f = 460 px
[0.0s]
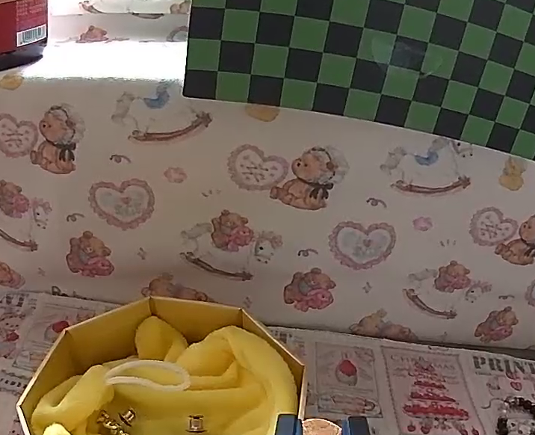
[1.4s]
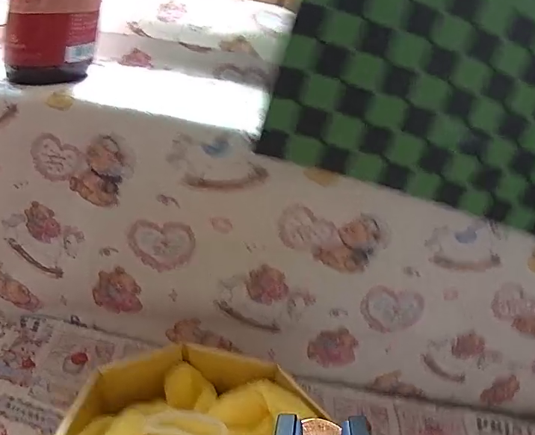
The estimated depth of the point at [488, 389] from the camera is 27.9 centimetres.
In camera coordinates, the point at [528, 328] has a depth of 25.1 centimetres.
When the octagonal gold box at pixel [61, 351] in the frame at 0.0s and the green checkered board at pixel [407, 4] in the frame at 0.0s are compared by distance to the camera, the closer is the green checkered board.
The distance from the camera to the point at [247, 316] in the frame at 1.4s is 25.9 centimetres.
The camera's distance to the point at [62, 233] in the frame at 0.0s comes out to 25.2 centimetres.
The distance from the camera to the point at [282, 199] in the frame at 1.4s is 22.3 centimetres.
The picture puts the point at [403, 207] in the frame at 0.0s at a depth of 23.8 centimetres.
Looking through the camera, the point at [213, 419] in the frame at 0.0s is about 18.7 centimetres away.
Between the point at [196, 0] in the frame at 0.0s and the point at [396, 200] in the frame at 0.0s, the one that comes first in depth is the point at [196, 0] in the frame at 0.0s.
